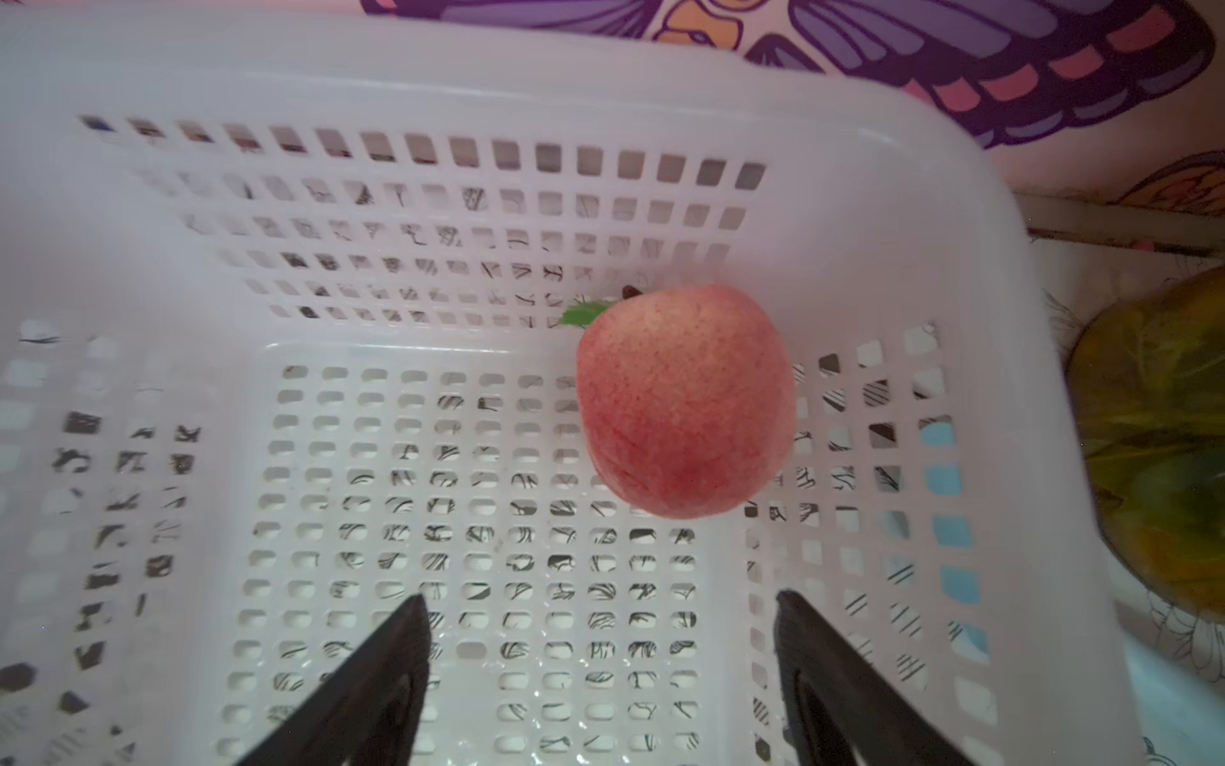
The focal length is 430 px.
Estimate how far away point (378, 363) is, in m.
0.182
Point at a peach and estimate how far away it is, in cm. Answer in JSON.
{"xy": [686, 389], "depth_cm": 11.1}
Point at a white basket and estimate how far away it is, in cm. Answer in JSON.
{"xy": [342, 384], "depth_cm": 17.8}
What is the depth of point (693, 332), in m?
0.113
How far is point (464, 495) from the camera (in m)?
0.173
